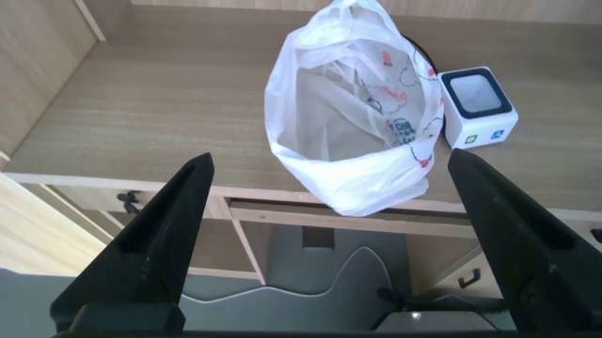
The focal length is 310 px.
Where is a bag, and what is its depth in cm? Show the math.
Pixel: (353, 113)
Edge pixels: (288, 36), (426, 189)
Span in the image = sqrt((426 - 288)^2 + (189 - 36)^2) = 206 px
Real span ≈ 29.3 cm
Distance = focal length * real span / span in the image = 310 * 29.3 / 206 = 44.1 cm
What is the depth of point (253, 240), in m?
0.728
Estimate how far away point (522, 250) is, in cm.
8.4
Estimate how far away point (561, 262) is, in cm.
7.4
